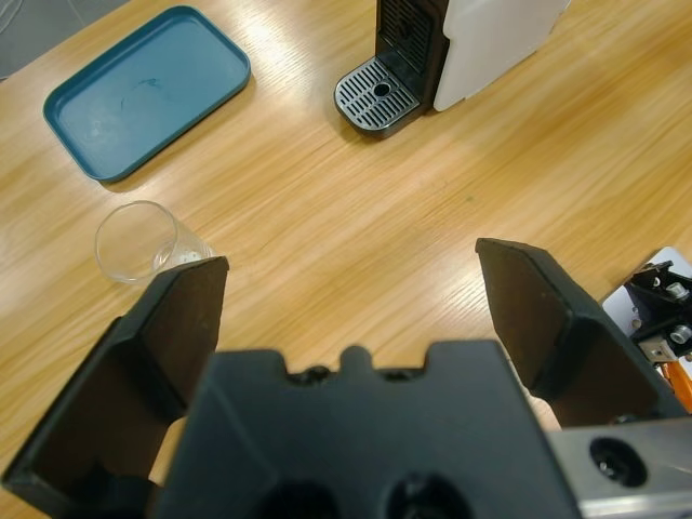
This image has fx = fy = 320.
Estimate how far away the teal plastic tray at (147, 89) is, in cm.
39.9
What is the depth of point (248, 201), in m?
0.368
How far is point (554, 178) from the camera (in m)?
0.365
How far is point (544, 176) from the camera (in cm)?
36.6
